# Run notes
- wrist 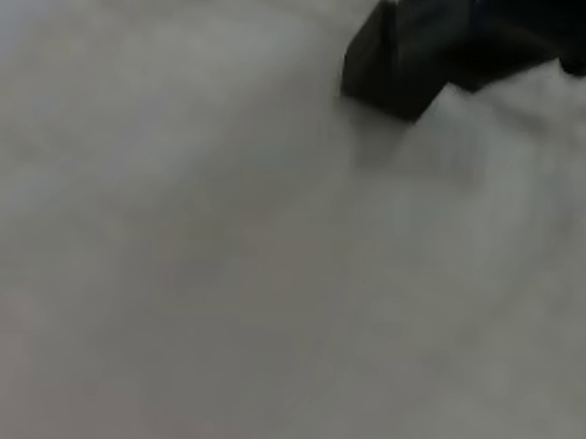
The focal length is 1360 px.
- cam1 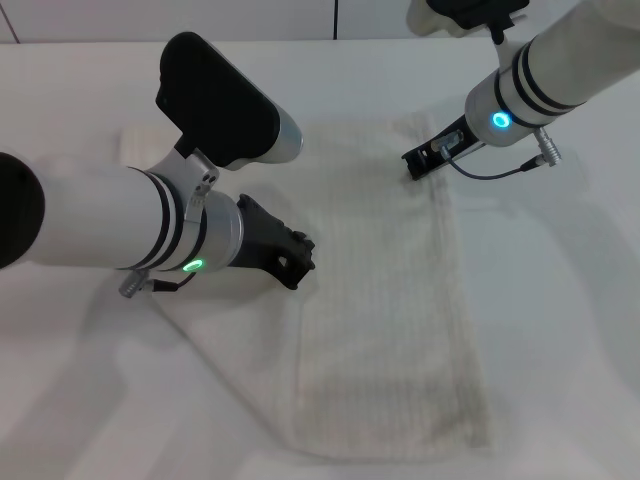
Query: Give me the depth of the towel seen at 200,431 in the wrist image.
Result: 240mm from the camera.
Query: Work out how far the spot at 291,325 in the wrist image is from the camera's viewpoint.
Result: Depth: 253mm.
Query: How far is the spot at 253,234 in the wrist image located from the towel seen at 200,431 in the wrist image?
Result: 44mm or so.
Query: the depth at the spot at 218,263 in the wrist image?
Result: Around 262mm.
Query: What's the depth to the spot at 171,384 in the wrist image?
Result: About 246mm.
